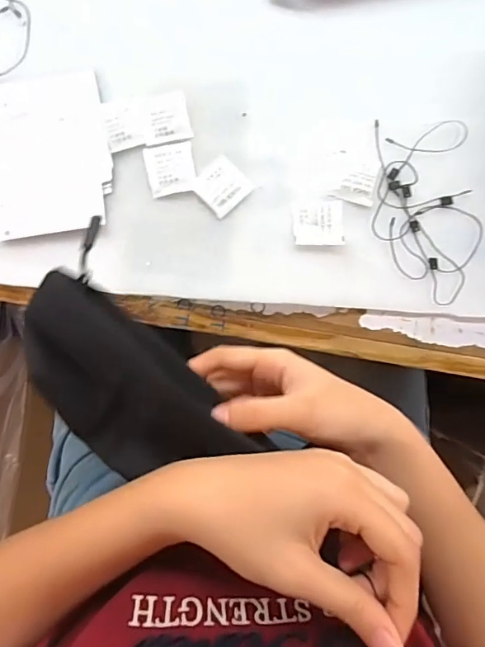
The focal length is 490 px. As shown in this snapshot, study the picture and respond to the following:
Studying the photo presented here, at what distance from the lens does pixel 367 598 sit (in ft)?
0.777

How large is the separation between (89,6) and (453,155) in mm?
346

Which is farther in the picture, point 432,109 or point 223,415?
point 432,109

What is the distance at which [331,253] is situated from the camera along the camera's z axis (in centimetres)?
40.5

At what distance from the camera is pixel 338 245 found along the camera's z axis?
0.405 meters

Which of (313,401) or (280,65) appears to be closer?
(313,401)

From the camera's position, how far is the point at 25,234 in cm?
41.2

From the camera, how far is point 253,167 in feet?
1.343

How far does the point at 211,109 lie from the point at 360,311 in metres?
0.217

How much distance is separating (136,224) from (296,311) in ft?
0.510

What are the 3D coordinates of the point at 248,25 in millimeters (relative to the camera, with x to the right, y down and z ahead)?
(5, -266, 413)

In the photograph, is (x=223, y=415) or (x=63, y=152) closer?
(x=223, y=415)

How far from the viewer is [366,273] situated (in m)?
0.409

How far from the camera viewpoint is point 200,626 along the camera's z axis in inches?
10.80

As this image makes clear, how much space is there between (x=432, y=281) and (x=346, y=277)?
0.249 ft

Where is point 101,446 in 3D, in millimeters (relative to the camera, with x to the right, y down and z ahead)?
(-94, 80, 336)

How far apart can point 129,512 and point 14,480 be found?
58.1 centimetres

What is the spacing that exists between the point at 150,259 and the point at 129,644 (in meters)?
0.264

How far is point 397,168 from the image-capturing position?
413mm

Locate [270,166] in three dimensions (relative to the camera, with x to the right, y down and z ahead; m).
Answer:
(0.025, -0.136, 0.410)

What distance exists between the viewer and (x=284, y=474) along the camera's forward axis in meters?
0.243
